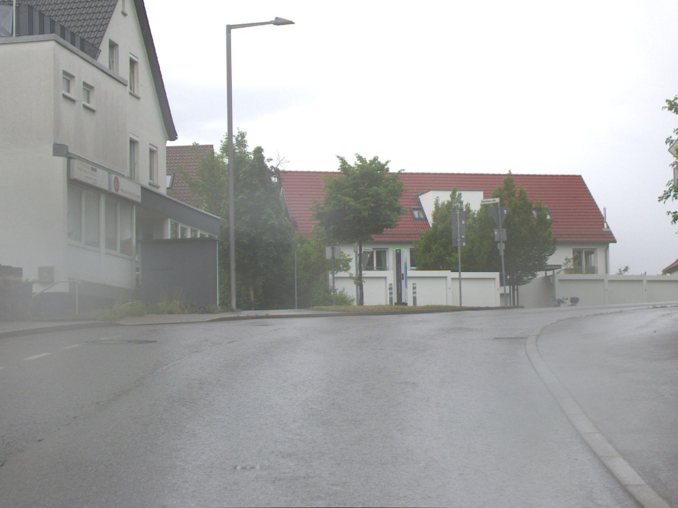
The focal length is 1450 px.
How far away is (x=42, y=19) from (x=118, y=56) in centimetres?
705

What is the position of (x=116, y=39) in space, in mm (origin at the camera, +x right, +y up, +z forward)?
(-6776, 6484, 44095)

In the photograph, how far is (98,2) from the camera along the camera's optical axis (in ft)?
147

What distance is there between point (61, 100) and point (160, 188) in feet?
22.0

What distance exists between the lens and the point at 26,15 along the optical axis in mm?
37282

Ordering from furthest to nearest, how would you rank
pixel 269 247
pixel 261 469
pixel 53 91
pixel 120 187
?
pixel 269 247
pixel 120 187
pixel 53 91
pixel 261 469

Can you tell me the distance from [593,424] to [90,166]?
1055 inches

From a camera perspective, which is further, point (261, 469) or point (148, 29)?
point (148, 29)

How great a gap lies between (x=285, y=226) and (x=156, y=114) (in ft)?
46.7

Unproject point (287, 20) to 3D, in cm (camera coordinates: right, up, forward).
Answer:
(-144, 651, 4059)

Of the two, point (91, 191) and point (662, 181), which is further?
point (91, 191)

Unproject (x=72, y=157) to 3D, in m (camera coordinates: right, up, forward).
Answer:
(-6.60, 2.38, 35.86)

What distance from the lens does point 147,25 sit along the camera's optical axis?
47.2 m

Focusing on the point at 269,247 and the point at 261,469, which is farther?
the point at 269,247

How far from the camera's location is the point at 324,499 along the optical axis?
8.09m

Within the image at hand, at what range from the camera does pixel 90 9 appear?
146 feet

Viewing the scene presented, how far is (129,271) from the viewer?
39584 millimetres

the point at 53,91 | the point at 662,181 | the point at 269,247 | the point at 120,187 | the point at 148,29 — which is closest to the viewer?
the point at 662,181

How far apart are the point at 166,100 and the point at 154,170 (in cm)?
291

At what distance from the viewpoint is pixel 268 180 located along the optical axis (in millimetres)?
61777

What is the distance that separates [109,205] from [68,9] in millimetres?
8984

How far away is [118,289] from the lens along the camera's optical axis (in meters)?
38.4

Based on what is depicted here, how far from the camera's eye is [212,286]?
4030cm
